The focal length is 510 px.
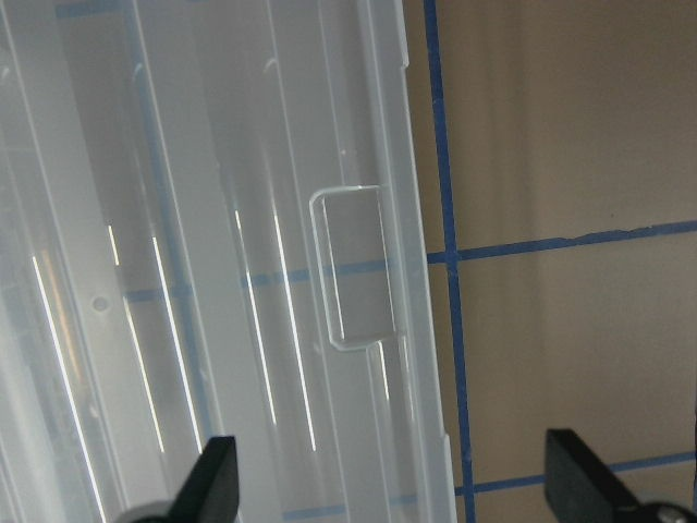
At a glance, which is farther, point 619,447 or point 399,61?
point 619,447

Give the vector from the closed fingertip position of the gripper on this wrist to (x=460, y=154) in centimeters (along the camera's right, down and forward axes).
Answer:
(8.4, -15.2, 28.3)

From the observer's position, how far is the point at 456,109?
436 millimetres

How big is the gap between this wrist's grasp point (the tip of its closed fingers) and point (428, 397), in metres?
0.122

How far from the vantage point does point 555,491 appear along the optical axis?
13.9 centimetres

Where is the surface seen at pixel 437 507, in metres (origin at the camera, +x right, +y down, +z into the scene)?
(0.050, 0.143, 0.294)

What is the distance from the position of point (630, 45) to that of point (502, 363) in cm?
30.3

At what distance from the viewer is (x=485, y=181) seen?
449 millimetres

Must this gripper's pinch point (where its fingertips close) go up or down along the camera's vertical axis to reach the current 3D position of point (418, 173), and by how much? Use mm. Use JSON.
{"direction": "up", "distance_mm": 135}

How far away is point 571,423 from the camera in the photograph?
0.501m

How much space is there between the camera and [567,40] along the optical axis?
0.429 m

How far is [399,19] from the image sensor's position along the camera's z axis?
24.6cm

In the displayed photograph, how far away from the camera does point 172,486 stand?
410mm

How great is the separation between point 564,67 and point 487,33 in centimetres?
7.4

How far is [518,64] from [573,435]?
1.219 feet

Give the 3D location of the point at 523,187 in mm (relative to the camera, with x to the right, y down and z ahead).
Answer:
(154, -66, 452)

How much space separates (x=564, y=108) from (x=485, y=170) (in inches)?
3.39

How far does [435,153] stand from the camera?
1.450 ft

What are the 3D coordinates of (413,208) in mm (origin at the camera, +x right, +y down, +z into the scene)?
(32, -27, 260)

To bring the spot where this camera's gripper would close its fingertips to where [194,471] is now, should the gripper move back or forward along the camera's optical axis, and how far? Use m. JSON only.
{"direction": "back", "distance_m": 0.035}

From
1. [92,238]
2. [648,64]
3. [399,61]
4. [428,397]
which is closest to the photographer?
[399,61]

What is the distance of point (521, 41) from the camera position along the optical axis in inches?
16.83

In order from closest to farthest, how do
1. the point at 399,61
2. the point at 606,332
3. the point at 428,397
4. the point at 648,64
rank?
the point at 399,61 → the point at 428,397 → the point at 648,64 → the point at 606,332

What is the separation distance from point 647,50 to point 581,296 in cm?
22.3

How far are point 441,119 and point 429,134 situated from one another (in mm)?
16

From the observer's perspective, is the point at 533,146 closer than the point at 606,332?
Yes

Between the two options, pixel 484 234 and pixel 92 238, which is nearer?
pixel 92 238
